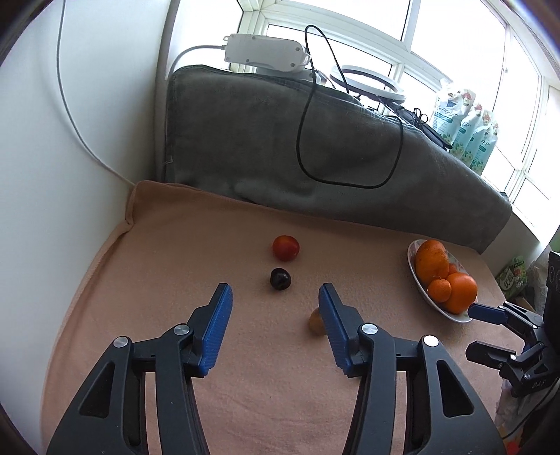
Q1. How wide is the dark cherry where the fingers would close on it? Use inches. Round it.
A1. It's about 1 inch across.

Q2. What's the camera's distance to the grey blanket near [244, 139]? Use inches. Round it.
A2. It's roughly 11 inches from the lens.

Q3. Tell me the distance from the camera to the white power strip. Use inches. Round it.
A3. Its depth is about 8 inches.

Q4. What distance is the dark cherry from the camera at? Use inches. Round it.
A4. Looks like 9 inches.

